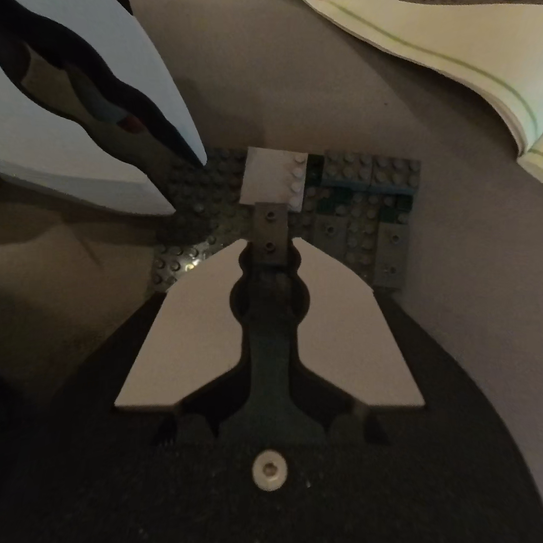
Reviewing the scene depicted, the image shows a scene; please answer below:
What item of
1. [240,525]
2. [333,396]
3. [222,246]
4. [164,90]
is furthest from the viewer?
[222,246]

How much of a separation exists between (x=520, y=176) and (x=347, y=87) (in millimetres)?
106

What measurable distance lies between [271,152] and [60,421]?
14.1cm

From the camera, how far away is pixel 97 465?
55 mm

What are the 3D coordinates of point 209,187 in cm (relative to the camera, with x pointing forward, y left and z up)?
(16.1, 3.4, 4.7)

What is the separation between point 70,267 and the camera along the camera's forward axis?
0.517 feet

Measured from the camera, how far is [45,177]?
0.092 m

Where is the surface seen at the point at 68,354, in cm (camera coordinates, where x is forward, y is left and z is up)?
(15.2, 10.4, -4.2)

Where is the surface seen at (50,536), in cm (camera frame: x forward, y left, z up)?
(4.4, 3.2, -3.8)

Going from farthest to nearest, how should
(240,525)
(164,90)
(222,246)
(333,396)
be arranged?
(222,246) > (164,90) > (333,396) > (240,525)

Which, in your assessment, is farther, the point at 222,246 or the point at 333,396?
the point at 222,246

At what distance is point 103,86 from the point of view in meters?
0.108

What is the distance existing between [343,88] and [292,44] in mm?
41

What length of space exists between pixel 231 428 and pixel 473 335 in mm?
129

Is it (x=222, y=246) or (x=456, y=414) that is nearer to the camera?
(x=456, y=414)

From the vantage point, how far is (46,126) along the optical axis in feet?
0.297

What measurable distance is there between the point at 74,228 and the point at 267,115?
12.3cm

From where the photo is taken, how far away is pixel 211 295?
94 millimetres

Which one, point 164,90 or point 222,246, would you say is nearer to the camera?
point 164,90

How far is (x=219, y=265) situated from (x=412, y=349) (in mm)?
67

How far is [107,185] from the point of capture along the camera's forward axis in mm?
103

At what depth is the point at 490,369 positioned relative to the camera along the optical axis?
14.9 cm

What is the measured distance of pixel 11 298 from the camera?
0.512 ft
